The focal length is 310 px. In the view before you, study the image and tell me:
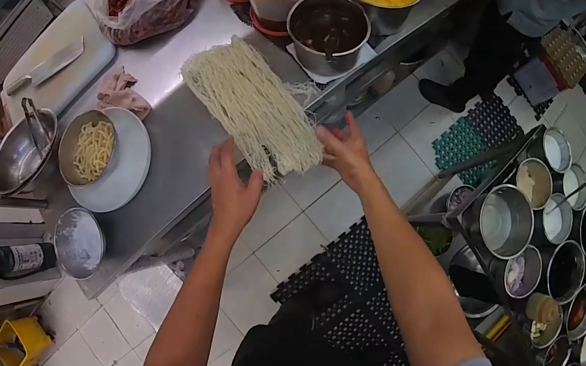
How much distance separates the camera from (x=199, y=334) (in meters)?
0.387

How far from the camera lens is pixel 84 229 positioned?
2.027 ft

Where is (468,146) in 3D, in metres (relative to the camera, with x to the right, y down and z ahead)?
(0.873, -0.195, 1.381)

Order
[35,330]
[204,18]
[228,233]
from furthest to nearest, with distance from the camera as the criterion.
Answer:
[35,330] > [204,18] > [228,233]

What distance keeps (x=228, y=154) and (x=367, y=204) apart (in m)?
0.245

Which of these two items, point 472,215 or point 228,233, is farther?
point 472,215

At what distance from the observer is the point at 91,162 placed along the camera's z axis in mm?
566

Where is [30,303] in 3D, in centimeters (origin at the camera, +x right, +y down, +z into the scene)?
(-160.3, 70.4, 129.9)

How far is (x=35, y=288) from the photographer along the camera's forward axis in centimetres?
128.6

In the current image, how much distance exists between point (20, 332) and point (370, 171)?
6.654 feet

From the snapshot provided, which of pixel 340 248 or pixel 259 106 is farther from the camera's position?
pixel 340 248

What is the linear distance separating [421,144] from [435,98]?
0.867 feet

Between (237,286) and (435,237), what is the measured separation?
2.998 ft

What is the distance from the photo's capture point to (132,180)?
0.566m

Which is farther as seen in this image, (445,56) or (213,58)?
(445,56)

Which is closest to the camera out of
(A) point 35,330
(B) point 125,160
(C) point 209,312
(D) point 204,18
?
(C) point 209,312

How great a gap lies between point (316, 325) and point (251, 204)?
102.4 centimetres

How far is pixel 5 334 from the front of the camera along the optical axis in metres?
1.056

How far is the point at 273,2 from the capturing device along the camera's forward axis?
0.546 metres

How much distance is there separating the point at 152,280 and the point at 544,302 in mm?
1226

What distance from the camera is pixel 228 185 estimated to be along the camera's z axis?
1.634ft

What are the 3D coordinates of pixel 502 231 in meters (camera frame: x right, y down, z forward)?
(0.501, 0.103, 0.619)

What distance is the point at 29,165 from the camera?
0.603m
